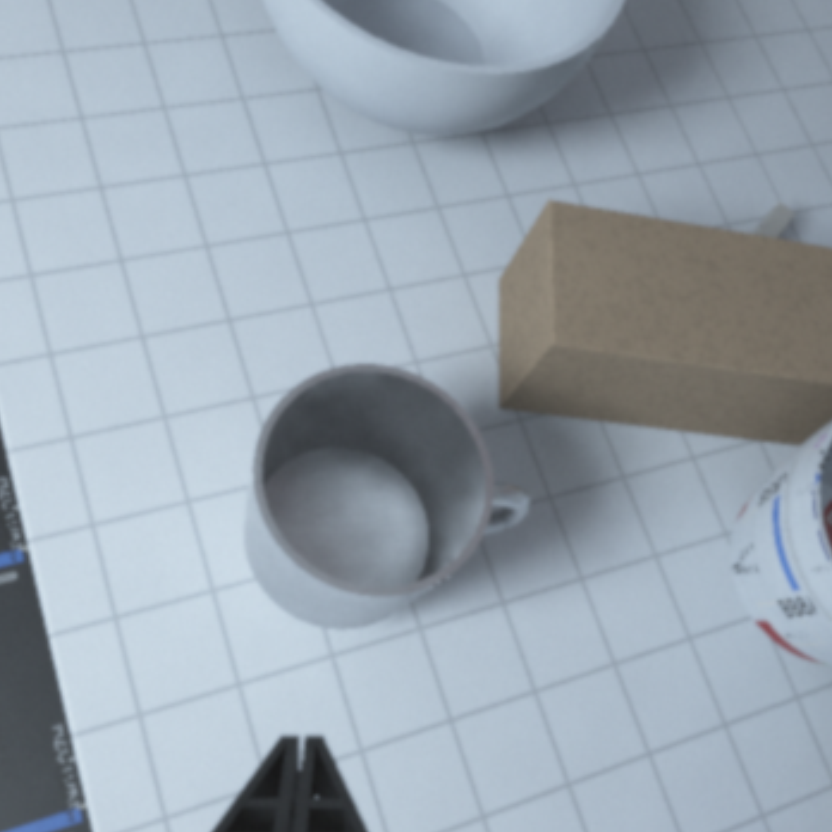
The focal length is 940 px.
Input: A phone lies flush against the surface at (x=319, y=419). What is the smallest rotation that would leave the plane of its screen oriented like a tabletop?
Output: 88 degrees.
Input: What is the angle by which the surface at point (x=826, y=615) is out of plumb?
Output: 5 degrees.
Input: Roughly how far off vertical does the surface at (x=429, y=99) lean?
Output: 7 degrees.
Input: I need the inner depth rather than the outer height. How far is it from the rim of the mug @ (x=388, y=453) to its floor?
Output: 8 cm.
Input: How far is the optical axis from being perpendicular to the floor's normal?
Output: 63 degrees.
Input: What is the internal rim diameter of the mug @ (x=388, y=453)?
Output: 9 cm.
